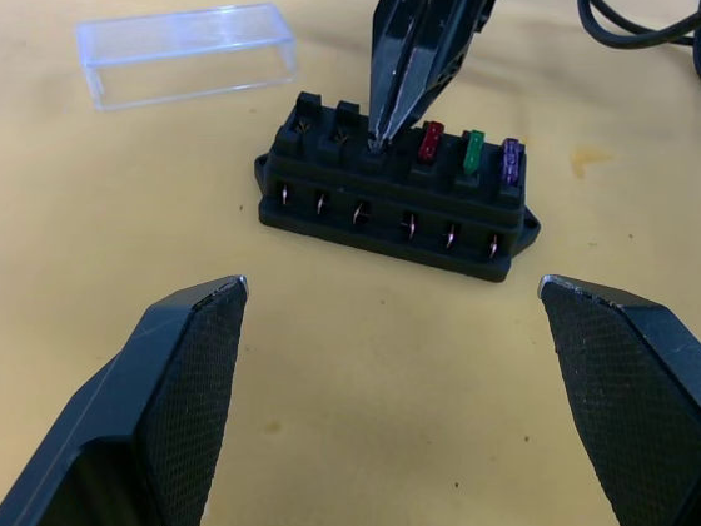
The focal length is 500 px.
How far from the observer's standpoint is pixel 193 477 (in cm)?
7.3

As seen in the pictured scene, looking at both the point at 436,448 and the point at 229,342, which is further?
the point at 436,448

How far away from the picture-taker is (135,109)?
21.7 cm

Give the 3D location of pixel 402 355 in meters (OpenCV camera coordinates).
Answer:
(0.018, 0.032, 0.170)

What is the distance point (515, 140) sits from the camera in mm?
186

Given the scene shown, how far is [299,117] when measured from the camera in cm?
18.7

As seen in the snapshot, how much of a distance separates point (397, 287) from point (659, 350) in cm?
12.2

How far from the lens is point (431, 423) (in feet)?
0.50

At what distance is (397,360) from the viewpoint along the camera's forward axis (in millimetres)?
169

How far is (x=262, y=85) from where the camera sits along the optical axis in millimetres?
233

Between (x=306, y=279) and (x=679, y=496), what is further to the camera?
(x=306, y=279)

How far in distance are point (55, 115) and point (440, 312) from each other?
0.603 ft

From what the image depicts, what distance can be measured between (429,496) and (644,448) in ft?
0.27

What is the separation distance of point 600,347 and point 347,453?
87mm

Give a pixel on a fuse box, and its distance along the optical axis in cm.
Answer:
(393, 190), 17.9 cm

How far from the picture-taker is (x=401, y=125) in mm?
175

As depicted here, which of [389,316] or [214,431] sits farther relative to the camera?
[389,316]

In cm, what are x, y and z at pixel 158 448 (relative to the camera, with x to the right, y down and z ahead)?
(-2.4, 2.3, 6.2)
